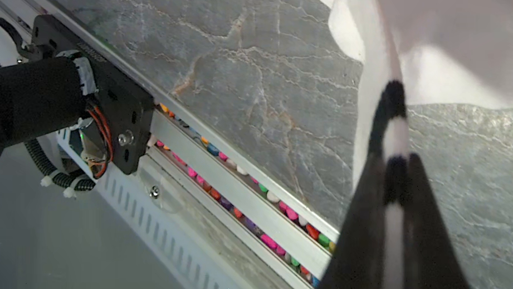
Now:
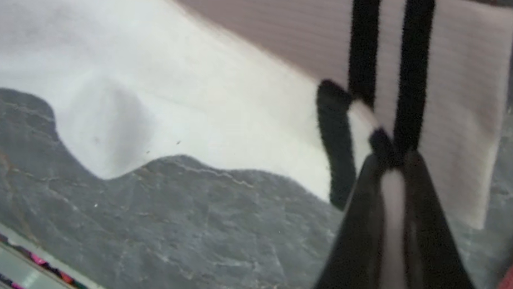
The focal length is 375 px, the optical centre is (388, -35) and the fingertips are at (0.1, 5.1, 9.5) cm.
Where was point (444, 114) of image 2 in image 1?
out of view
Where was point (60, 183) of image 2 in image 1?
[335, 142]
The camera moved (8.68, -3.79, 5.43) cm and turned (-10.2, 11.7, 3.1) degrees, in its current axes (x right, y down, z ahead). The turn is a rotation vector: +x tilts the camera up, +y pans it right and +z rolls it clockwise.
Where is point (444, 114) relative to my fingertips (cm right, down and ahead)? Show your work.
Match in image 1: out of view, so can't triangulate
Estimated depth ≈ 12.8 cm
Right of the camera ≈ 1.9 cm
Down from the camera ≈ 4.7 cm
Offset = (right, down, depth) - fingertips = (1.9, 4.7, 12.8) - (0.1, 5.1, 9.5) = (1.8, -0.4, 3.3) cm
Between the fingers? no
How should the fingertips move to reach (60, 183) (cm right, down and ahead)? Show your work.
Match in image 1: (335, 142)
Lens distortion: small
Without the rotation = (335, 142) rotated by (10.2, -11.7, -3.1) degrees = (268, 77)
Disparity in x = 268 - 60 = 208 px
Pixels from centre = 268 - 388 = -120 px
Depth = (focal length * move right - pixels from centre * move ahead) / disparity = (375 * 8.68 - (-120) * 5.43) / 208 = (3255 - (-651.6)) / 208 = 3906.6 / 208 = 18.8 cm
Right of the camera ≈ -16.5 cm
Down from the camera ≈ 10.2 cm
Offset = (right, down, depth) - fingertips = (-16.5, 10.2, 18.8) - (0.1, 5.1, 9.5) = (-16.6, 5.1, 9.3) cm
Between the fingers? no
